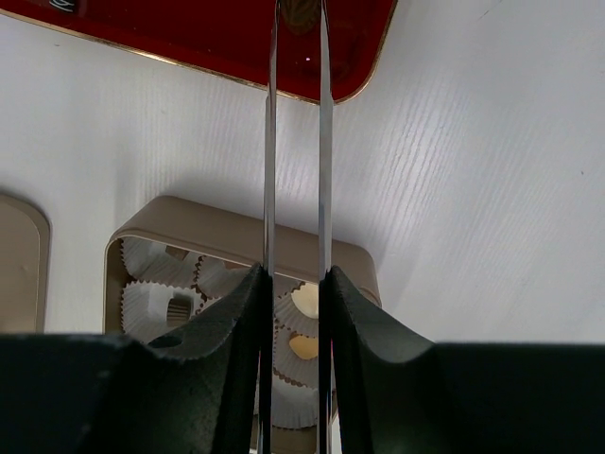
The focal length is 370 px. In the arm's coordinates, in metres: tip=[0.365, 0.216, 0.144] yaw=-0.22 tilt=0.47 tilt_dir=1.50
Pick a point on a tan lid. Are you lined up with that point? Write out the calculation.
Tan lid: pixel (24, 226)
Going straight down, the gripper lands at: (313, 182)
Error right in the image ≈ -0.229 m
Error up in the image ≈ -0.041 m
Image right, in the arm's axes = (cos(yaw), sin(yaw)) = (cos(-0.22), sin(-0.22)) = (0.976, -0.218)
Image up, in the arm's axes = (-sin(yaw), cos(yaw)) = (0.218, 0.976)
Move = error right * image right + error up * image up = -0.229 * (0.976, -0.218) + (-0.041) * (0.218, 0.976) = (-0.232, 0.010) m
Goal = tip + move = (0.365, 0.216) + (-0.232, 0.010) = (0.133, 0.226) m
Length of the move = sqrt((-0.232)^2 + 0.010^2) = 0.232 m
Lined up (within 0.02 m)? 0.232 >= 0.02, so no
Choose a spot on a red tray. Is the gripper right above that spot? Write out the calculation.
Red tray: pixel (221, 37)
Going straight down, the gripper lands at: (313, 182)
Error right in the image ≈ -0.058 m
Error up in the image ≈ 0.093 m
Image right, in the arm's axes = (cos(yaw), sin(yaw)) = (cos(-0.22), sin(-0.22)) = (0.976, -0.218)
Image up, in the arm's axes = (-sin(yaw), cos(yaw)) = (0.218, 0.976)
Move = error right * image right + error up * image up = -0.058 * (0.976, -0.218) + 0.093 * (0.218, 0.976) = (-0.036, 0.103) m
Goal = tip + move = (0.365, 0.216) + (-0.036, 0.103) = (0.329, 0.319) m
Length of the move = sqrt((-0.036)^2 + 0.103^2) = 0.109 m
Lined up (within 0.02 m)? 0.109 >= 0.02, so no
